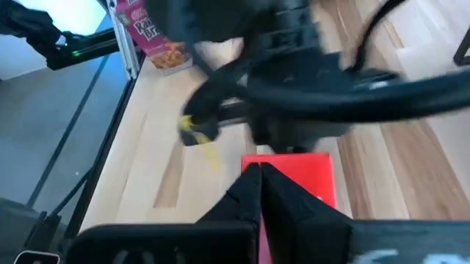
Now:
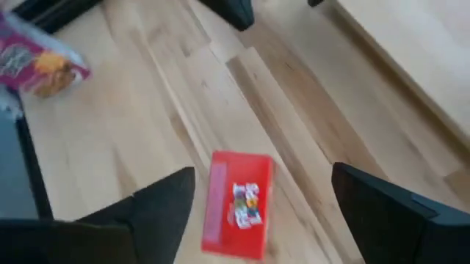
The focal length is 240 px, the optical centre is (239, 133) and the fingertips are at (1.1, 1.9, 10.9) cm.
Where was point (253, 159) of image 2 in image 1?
[309, 156]
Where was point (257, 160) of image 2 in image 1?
[313, 157]
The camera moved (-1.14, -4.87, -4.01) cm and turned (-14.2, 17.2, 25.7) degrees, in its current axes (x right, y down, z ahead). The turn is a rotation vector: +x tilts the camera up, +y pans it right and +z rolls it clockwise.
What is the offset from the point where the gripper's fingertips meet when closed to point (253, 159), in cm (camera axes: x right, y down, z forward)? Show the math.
Same point in image 1: (309, 156)
Lens distortion: small
With the camera's turn undone = (309, 156) rotated by (14.2, -17.2, -25.7) degrees = (227, 82)
Shift in y = 82 - 159 = -77 px
Pixels from centre = 82 - 133 = -51 px
Depth = (focal length * move down - pixels from centre * move ahead) / shift = (240 * (-4.87) - (-51) * (-4.01)) / (-77) = (-1168.8 - 204.51) / (-77) = -1373.31 / (-77) = 17.8 cm
Right of the camera = (x - centre x) * depth / focal length = (253 - 239) * 17.8 / 240 = 1.0 cm
Down from the camera = (y - centre y) * depth / focal length = (159 - 133) * 17.8 / 240 = 1.9 cm
From the fingertips = (right, down, depth) - fingertips = (1.0, 1.9, 17.8) - (1.1, 1.9, 10.9) = (-0.1, 0.0, 6.9) cm
Would the fingertips close on that exact spot? no
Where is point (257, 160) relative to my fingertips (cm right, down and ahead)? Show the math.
Same point in image 1: (313, 157)
Lens distortion: small
With the camera's turn undone = (313, 157) rotated by (14.2, -17.2, -25.7) degrees = (231, 81)
Shift in y = 81 - 160 = -79 px
Pixels from centre = 81 - 133 = -52 px
Depth = (focal length * move down - pixels from centre * move ahead) / shift = (240 * (-4.87) - (-52) * (-4.01)) / (-79) = (-1168.8 - 208.52) / (-79) = -1377.32 / (-79) = 17.4 cm
Right of the camera = (x - centre x) * depth / focal length = (257 - 239) * 17.4 / 240 = 1.3 cm
Down from the camera = (y - centre y) * depth / focal length = (160 - 133) * 17.4 / 240 = 2.0 cm
From the fingertips = (right, down, depth) - fingertips = (1.3, 2.0, 17.4) - (1.1, 1.9, 10.9) = (0.2, 0.1, 6.5) cm
Would the fingertips close on that exact spot? no
